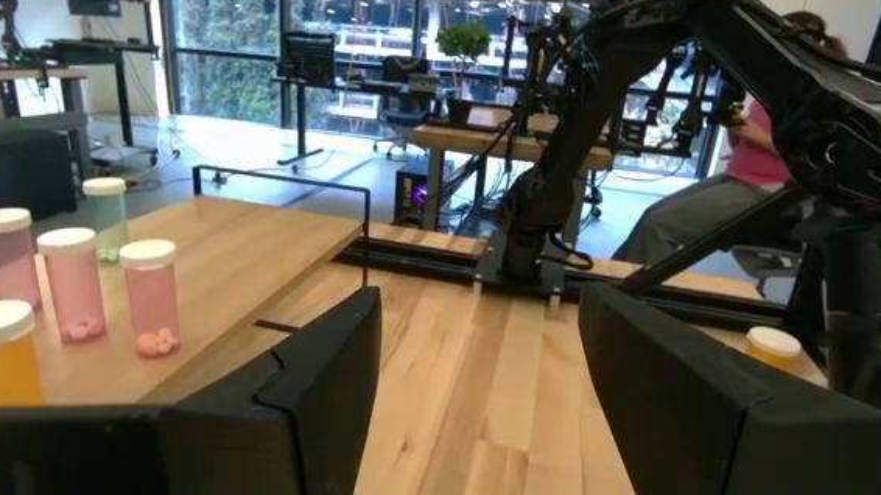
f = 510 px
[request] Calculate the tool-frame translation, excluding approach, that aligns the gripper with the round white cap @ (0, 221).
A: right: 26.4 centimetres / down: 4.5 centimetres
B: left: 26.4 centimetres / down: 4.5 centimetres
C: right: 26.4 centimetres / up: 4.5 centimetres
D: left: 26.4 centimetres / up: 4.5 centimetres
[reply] B
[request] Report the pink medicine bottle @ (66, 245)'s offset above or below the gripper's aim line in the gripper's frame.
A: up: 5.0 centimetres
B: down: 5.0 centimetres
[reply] B
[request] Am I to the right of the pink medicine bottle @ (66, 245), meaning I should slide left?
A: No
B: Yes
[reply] B
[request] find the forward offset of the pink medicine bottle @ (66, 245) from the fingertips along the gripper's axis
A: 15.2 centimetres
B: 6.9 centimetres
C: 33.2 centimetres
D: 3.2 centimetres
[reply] A
